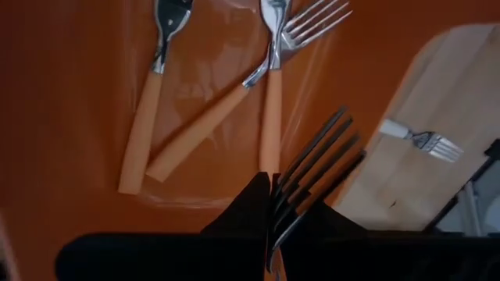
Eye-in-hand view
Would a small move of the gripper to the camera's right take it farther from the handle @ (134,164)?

yes

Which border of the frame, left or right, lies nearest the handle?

left

